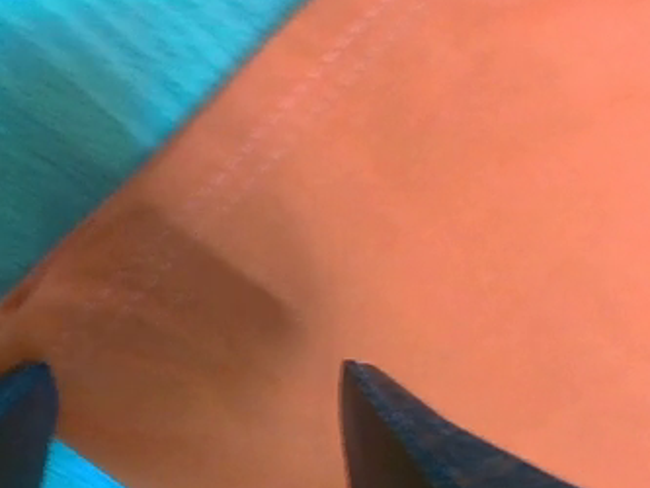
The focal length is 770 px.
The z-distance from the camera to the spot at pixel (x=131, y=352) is 152 mm.
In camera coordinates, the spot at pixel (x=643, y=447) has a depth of 212 mm.
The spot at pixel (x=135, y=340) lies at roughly 152 mm from the camera.
